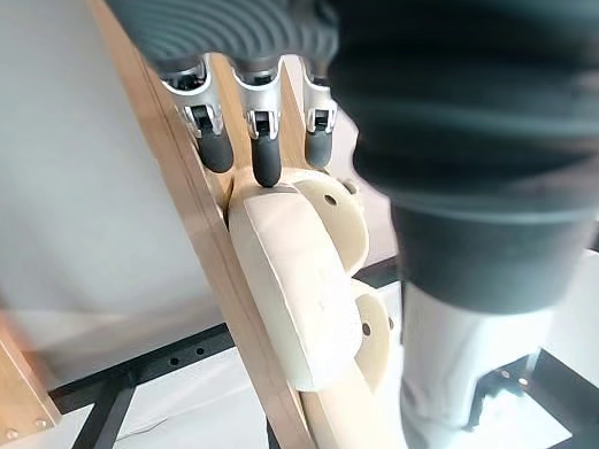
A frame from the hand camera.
What's the camera depth reading for the spot at pixel [273, 95]? (Unit: centimeters)
Roughly 11.1 centimeters.

If you measured straight from the spot at pixel [145, 51] to the spot at pixel [293, 394] with a ruler, what would you get? (Unit: centimeters)
Estimated: 11.7 centimeters.

camera-to-spot at pixel [293, 394] minus camera-to-spot at pixel [490, 354]? (Unit: centimeters)
That's about 5.3 centimeters.

what is distance of the spot at pixel [422, 376] to the camera
(Unit: centimeters)
Maybe 8.2 centimeters.

